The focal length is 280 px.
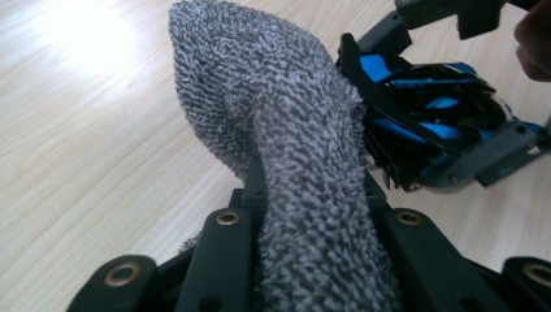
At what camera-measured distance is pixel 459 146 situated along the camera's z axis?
0.352 feet

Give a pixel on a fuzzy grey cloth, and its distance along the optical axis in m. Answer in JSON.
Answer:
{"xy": [286, 150], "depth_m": 0.075}

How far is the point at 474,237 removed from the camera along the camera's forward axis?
0.665ft

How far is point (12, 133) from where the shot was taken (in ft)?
0.674

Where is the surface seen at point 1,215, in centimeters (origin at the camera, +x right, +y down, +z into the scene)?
(-17.4, 3.7, 17.8)

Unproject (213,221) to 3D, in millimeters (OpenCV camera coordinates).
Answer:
(-16, 17, 73)

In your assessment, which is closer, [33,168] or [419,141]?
[419,141]

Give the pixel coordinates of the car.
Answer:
[421, 117]

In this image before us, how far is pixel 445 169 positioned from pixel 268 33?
84 mm

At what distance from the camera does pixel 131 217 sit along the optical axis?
0.185 meters

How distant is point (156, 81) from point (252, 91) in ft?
0.602

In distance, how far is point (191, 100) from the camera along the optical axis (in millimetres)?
113

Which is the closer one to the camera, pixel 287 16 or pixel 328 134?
pixel 328 134

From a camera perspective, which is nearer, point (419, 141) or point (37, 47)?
point (419, 141)

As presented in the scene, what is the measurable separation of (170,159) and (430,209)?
197mm

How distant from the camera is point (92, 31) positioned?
261mm

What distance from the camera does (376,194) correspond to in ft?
0.265

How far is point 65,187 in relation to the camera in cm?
19.0

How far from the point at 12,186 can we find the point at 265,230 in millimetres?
210
